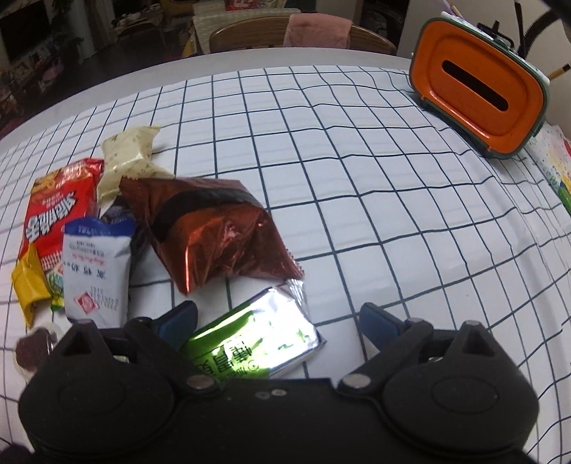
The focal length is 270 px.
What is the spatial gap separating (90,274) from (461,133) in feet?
1.429

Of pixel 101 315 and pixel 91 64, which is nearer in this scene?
pixel 101 315

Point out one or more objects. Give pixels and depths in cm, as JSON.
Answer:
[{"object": "orange case", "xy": [478, 93], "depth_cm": 22.1}, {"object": "cream wrapper", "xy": [125, 157], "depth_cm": 18.3}, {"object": "white-and-blue packet", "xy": [96, 271], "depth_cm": 13.5}, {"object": "green packet", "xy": [257, 343], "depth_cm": 12.8}, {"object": "crumpled copper-red foil bag", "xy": [214, 232], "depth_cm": 12.3}]

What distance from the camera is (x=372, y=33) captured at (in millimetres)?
470

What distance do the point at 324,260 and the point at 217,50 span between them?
1.879ft

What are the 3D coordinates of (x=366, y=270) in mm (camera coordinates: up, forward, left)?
(-19, 183, -61)

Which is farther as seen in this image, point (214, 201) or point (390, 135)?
point (390, 135)

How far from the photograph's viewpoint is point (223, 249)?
0.130 meters

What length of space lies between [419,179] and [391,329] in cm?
18.9

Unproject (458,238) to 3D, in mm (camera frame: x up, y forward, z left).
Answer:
(5, 200, -159)

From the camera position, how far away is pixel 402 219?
0.206 metres

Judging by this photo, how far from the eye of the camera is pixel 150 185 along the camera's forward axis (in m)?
0.131

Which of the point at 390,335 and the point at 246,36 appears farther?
the point at 246,36

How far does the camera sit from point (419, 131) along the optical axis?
10.82 inches

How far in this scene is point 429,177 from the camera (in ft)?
0.771

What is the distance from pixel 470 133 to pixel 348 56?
271 millimetres

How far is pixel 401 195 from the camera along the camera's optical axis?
220 mm

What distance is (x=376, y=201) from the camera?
0.214 m
